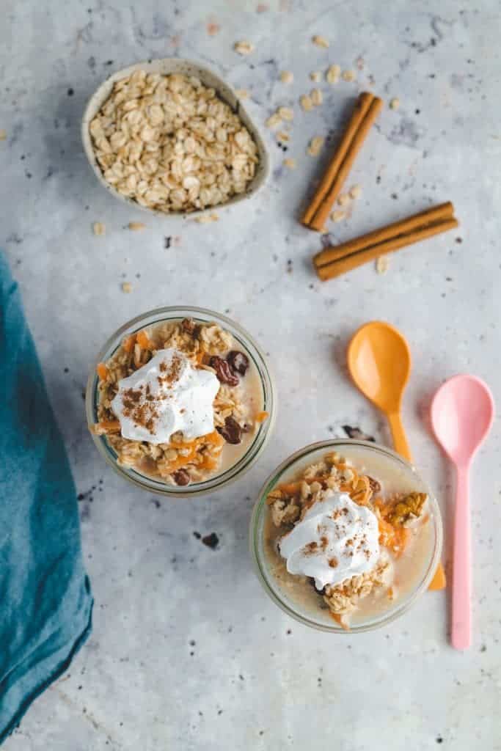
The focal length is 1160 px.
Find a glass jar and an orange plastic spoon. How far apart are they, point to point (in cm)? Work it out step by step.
Glass jar: at (370, 460), depth ≈ 54.5 cm
Orange plastic spoon: at (386, 383), depth ≈ 59.4 cm
Difference in the image plane ≈ 3.8 cm
Depth difference = 59.4 − 54.5 = 4.9 cm
Distance = √(difference in the image plane² + depth difference²) = √(3.8² + 4.9²) = 6.2 cm
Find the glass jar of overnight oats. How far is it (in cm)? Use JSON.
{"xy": [345, 535], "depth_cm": 50.9}
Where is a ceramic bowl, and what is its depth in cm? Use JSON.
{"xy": [205, 80], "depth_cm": 58.1}
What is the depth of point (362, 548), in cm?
51.0
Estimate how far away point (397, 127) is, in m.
0.60
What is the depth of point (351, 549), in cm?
50.8
